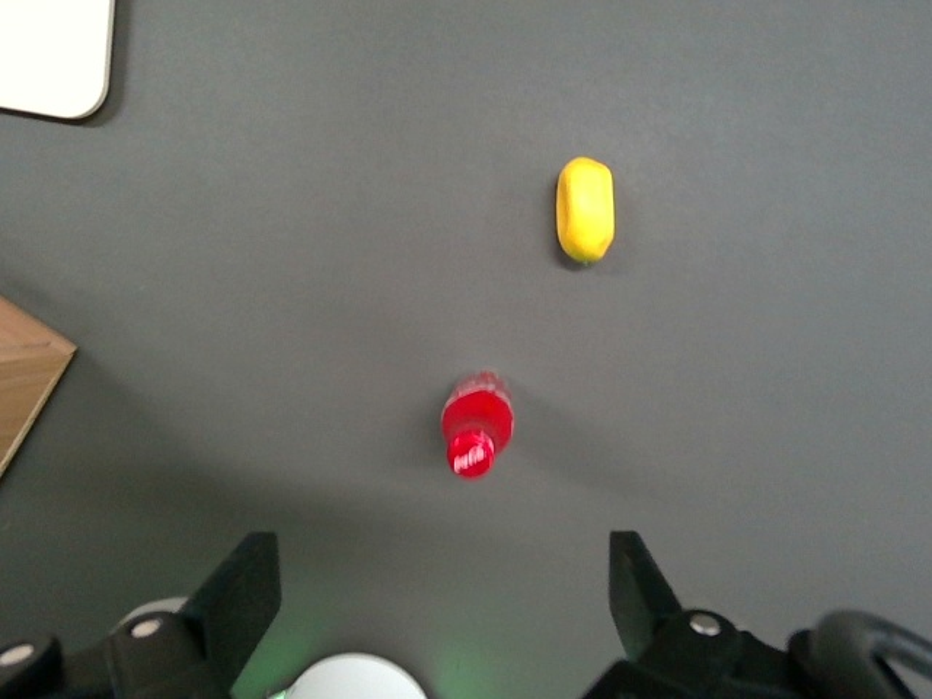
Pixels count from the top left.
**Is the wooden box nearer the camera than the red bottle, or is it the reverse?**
The red bottle, it seems.

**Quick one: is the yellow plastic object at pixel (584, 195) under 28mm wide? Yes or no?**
no

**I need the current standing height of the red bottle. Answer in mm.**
Its top is 188mm up.

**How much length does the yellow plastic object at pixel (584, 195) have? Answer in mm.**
About 83mm.

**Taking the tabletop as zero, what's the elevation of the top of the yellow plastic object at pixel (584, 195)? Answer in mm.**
It reaches 46mm.

